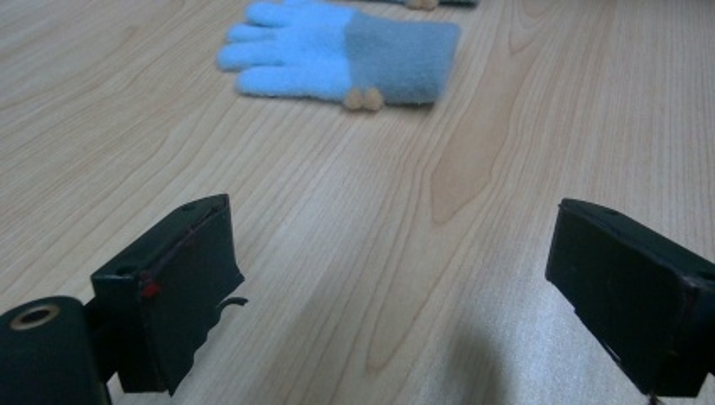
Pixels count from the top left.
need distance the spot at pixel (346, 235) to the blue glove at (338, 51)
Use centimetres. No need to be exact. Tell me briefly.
distance from the spot at pixel (346, 235) to the blue glove at (338, 51) is roughly 10 centimetres
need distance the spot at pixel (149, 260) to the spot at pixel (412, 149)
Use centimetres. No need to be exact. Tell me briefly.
distance from the spot at pixel (149, 260) to the spot at pixel (412, 149) is roughly 12 centimetres
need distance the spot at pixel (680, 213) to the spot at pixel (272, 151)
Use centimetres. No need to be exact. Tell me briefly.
distance from the spot at pixel (680, 213) to the spot at pixel (272, 151) is roughly 17 centimetres
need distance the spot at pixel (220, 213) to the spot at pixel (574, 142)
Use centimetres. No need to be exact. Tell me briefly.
distance from the spot at pixel (220, 213) to the spot at pixel (574, 142) is roughly 15 centimetres
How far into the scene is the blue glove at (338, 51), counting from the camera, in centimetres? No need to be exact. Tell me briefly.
In camera coordinates, the blue glove at (338, 51) has a depth of 19 centimetres.
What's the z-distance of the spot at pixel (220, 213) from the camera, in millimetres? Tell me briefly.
The spot at pixel (220, 213) is at a depth of 87 millimetres.
